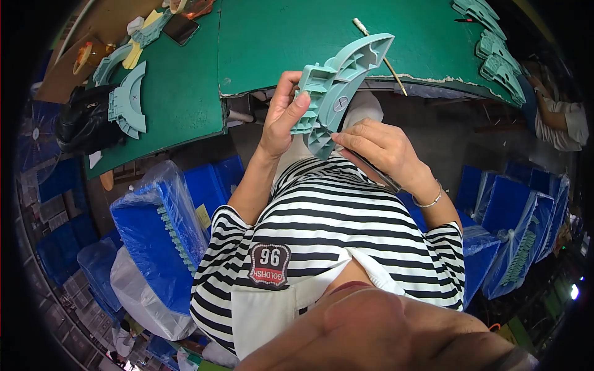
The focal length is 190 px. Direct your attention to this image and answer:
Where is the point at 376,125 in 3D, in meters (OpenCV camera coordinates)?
(0.094, -0.081, 0.222)

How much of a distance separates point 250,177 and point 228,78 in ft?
0.843

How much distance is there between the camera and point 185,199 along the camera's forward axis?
610mm

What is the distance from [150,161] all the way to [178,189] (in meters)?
1.094

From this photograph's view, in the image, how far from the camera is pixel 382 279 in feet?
0.637

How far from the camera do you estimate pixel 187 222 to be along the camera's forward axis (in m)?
0.594

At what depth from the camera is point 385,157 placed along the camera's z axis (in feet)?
0.673

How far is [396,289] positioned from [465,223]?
82.0 cm

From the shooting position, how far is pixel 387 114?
1018 millimetres

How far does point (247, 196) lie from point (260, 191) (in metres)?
0.026

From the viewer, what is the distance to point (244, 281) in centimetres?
18.7

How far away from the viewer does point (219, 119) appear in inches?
15.88

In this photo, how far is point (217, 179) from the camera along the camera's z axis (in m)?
0.883

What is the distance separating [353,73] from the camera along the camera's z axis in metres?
0.219

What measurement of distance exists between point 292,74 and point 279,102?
42 millimetres

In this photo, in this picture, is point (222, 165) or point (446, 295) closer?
point (446, 295)

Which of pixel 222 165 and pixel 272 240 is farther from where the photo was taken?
pixel 222 165

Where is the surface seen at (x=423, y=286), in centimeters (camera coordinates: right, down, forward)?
(15.4, 12.6, 18.4)

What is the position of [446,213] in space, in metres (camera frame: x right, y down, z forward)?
(0.271, 0.048, 0.283)

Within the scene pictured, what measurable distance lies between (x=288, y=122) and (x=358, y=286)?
0.614ft
